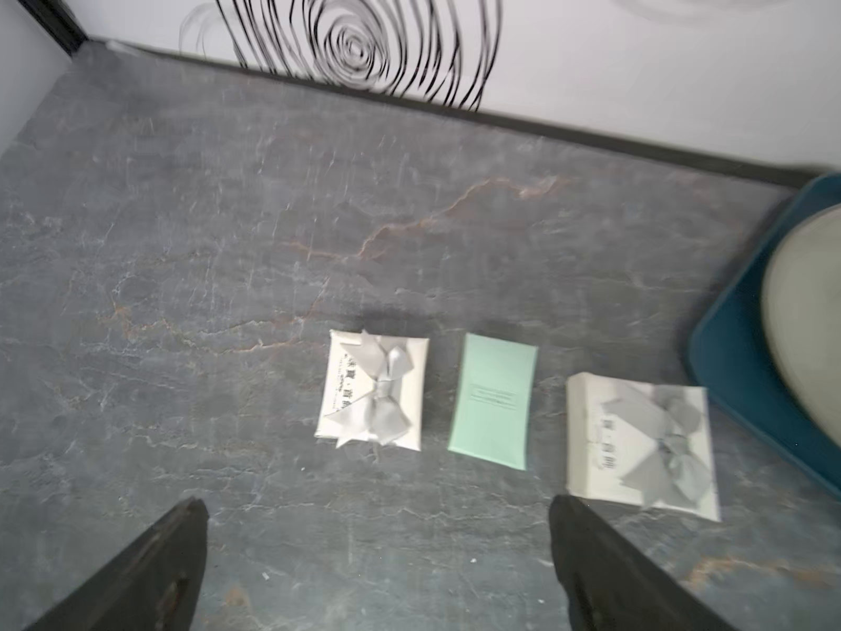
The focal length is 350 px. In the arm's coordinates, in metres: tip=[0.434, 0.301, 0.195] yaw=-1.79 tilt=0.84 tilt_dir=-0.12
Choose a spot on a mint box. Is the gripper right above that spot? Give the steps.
Mint box: at (491, 401)
Going straight down, the gripper lands at: (408, 482)
Error right in the picture ≈ 0.060 m
Error up in the picture ≈ 0.050 m
Picture right, in the arm's axes = (cos(yaw), sin(yaw)) = (cos(-1.79), sin(-1.79)) = (-0.217, -0.976)
Picture up, in the arm's axes = (-sin(yaw), cos(yaw)) = (0.976, -0.217)
Move = error right × picture right + error up × picture up = 0.060 × (-0.217, -0.976) + 0.050 × (0.976, -0.217) = (0.036, -0.069) m
Goal = tip + move = (0.434, 0.301) + (0.036, -0.069) = (0.470, 0.232) m
Length of the move = √(0.036² + (-0.069)²) = 0.078 m
Lined up (within 0.02 m)? 0.078 ≥ 0.02, so no
